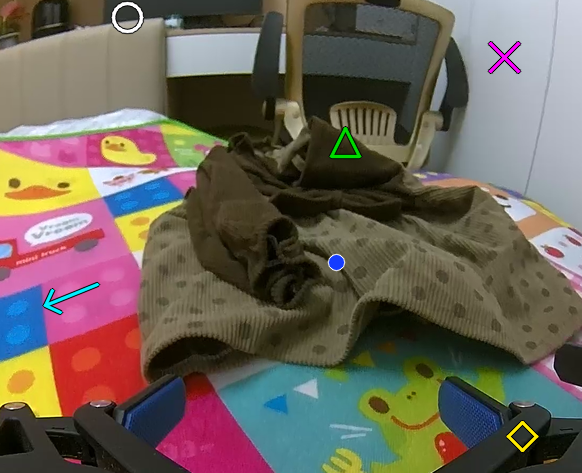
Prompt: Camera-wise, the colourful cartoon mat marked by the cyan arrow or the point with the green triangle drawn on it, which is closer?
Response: The colourful cartoon mat marked by the cyan arrow

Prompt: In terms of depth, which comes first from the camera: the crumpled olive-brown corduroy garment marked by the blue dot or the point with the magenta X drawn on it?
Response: The crumpled olive-brown corduroy garment marked by the blue dot

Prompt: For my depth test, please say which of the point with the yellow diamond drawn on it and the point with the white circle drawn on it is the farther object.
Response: The point with the white circle drawn on it

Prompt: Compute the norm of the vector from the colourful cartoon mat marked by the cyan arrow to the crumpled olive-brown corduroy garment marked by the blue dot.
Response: 23.3 cm

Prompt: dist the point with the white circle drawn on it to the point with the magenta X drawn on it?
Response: 141.5 cm

